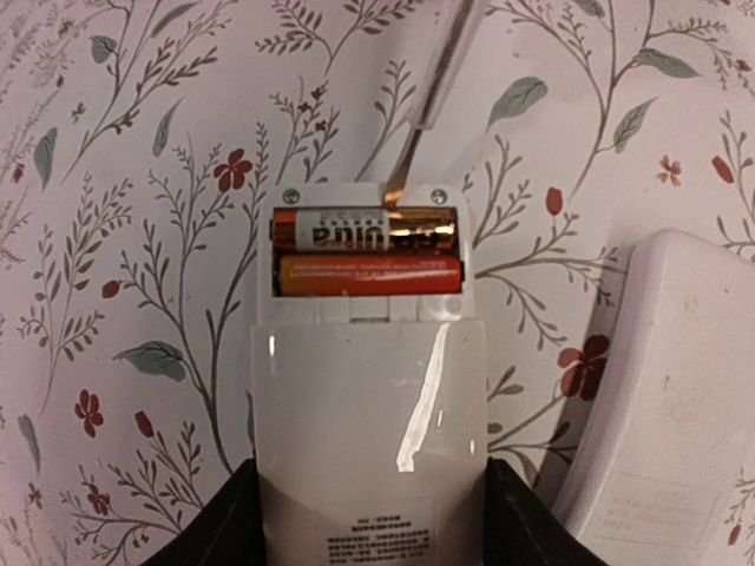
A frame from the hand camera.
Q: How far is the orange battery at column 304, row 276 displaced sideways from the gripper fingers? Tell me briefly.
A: Probably 16mm left.
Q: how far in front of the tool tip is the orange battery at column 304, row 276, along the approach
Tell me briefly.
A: About 20mm.
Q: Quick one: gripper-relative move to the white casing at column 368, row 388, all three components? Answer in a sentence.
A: Move 2mm left, 28mm up and 5mm forward.
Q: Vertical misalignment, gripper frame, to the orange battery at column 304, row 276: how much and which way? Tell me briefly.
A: 48mm up in the wrist view.
